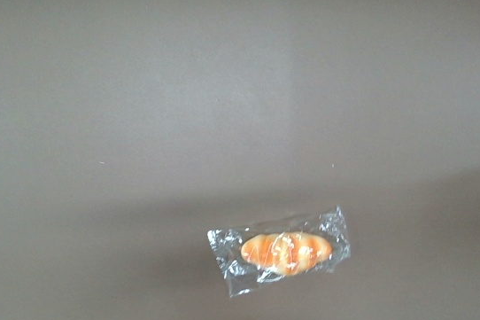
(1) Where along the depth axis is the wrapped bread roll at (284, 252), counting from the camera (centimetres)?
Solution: It's about 50.2 centimetres away.
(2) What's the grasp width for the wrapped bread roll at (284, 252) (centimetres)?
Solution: Somewhere near 6.4 centimetres.
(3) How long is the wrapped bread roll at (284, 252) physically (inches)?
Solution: I make the wrapped bread roll at (284, 252) about 5.4 inches.
